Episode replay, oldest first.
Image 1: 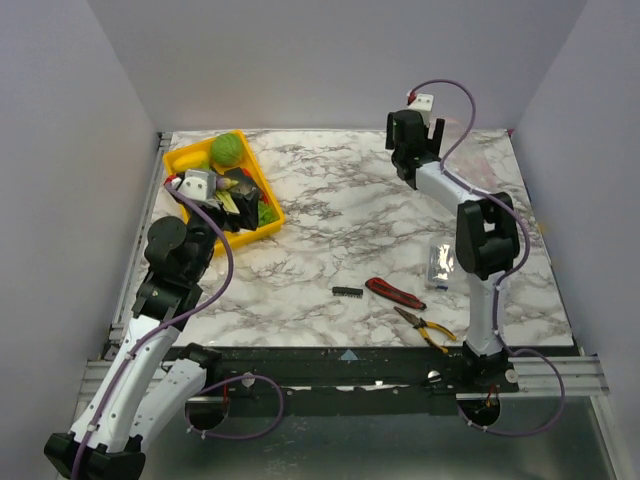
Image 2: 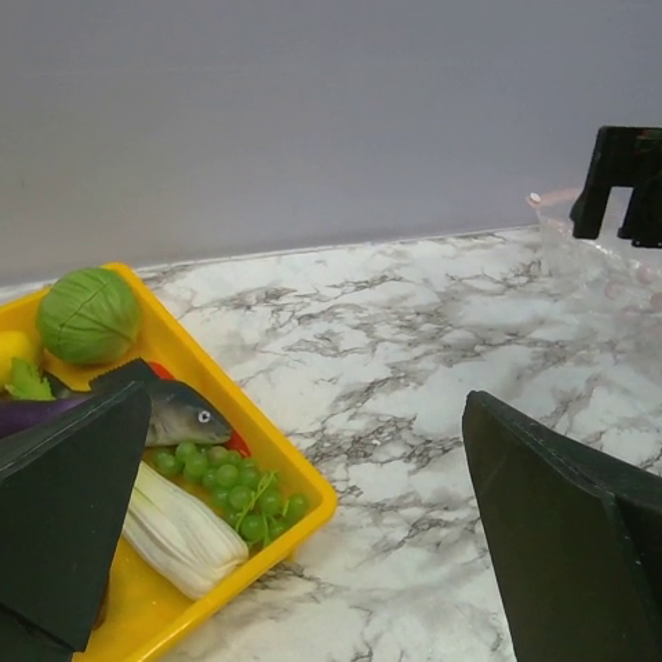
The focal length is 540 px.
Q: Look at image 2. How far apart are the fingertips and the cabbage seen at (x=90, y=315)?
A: 41.5cm
